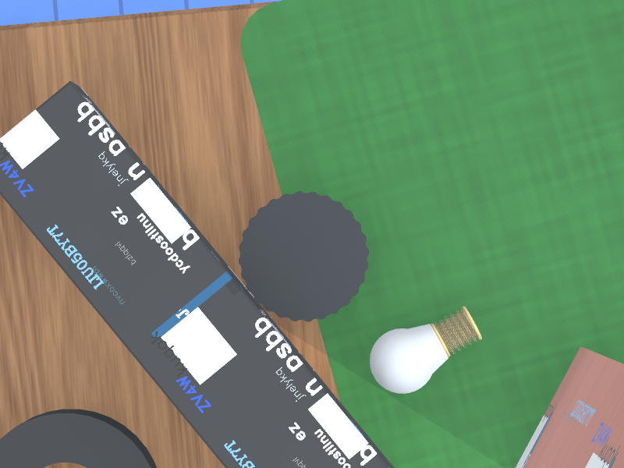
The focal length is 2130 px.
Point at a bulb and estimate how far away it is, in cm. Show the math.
Position in the image: (419, 352)
Edge pixels: (374, 375), (475, 324)
Size in the image = sqrt((475 - 374)^2 + (375 - 324)^2) = 113 px
Actual size ≈ 4.0 cm
Depth = focal length * actual size / size in the image = 2130 * 4.0 / 113 = 75.4 cm
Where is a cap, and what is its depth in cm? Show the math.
Position in the image: (303, 256)
Edge pixels: (287, 317), (320, 195)
Size in the image = sqrt((320 - 287)^2 + (317 - 195)^2) = 126 px
Actual size ≈ 4.5 cm
Depth = focal length * actual size / size in the image = 2130 * 4.5 / 126 = 76.1 cm
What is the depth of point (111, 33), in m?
0.774
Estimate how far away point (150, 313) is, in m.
0.735
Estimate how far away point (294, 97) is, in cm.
77.4
